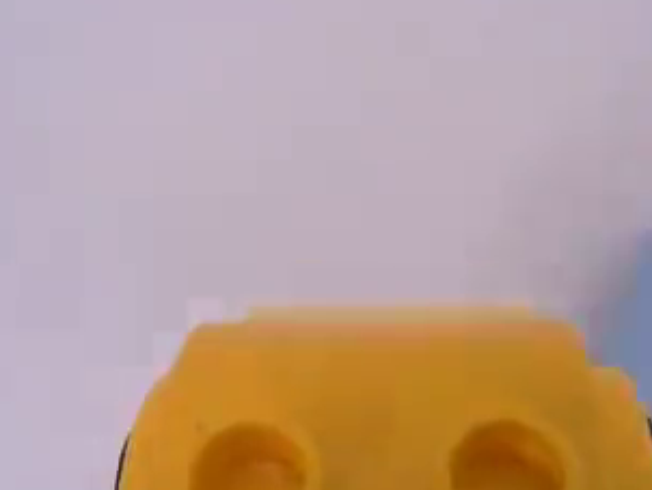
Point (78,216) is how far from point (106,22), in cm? Around 5.9 cm, point to point.
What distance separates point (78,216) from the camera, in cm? 22.5 cm from the camera.
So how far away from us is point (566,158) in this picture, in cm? Around 24.6 cm.
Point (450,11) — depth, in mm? It's roughly 260 mm from the lens.
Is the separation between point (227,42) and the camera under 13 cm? Nope.
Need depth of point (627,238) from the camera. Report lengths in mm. I'd estimate 239 mm.
